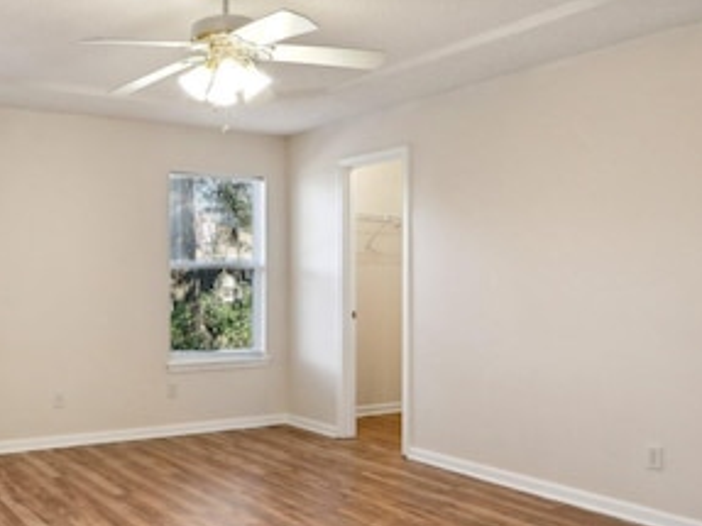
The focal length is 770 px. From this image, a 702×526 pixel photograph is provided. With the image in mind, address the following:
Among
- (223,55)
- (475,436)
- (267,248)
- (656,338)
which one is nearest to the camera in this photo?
(223,55)

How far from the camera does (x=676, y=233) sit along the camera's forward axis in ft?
14.0

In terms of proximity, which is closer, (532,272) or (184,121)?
(532,272)

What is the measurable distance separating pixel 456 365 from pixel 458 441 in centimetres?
50

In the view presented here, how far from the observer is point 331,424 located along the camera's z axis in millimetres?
6292

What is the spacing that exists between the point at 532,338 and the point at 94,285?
3104 mm

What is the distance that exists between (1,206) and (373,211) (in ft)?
11.7

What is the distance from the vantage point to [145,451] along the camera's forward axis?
5.39 metres

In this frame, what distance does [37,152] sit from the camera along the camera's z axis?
17.5 feet

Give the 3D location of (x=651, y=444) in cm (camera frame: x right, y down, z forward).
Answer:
(148, 93, 431)

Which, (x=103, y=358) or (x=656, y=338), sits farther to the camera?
(x=103, y=358)

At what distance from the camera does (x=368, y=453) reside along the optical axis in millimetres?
5676

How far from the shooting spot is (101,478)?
459 centimetres

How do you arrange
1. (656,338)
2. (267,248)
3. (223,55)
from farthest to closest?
(267,248)
(656,338)
(223,55)

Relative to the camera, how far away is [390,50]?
177 inches

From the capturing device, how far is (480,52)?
4543mm

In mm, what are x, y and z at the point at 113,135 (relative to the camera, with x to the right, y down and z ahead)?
(-1845, -992, 5732)

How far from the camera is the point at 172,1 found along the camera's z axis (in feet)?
11.3

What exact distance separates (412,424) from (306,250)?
1.79m

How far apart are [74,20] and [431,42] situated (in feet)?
6.32

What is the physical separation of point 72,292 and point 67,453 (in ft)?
3.94

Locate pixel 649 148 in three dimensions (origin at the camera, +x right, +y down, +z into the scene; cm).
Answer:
(147, -58, 437)
